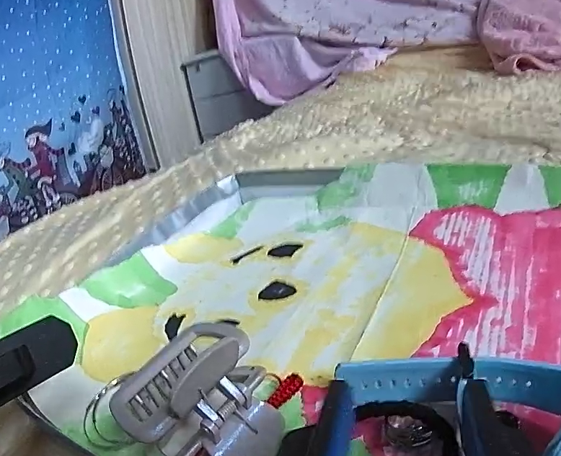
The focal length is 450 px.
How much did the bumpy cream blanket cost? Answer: Can't tell from the photo.
Any idea how far point (262, 94) is from the spot at (541, 400)? In centimeters, please. Leave out the unit. Answer: 122.5
What is the distance between the camera and the spot at (541, 400)? In centimeters, please. Leave out the unit. Answer: 11.9
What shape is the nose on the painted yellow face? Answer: The nose is roughly oval.
Point (461, 106) is how far from the camera? In centimeters, please. Leave out the unit. Answer: 58.0
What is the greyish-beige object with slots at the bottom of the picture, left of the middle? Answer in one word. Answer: Clip
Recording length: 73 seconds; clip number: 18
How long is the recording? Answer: The recording is 73 seconds long.
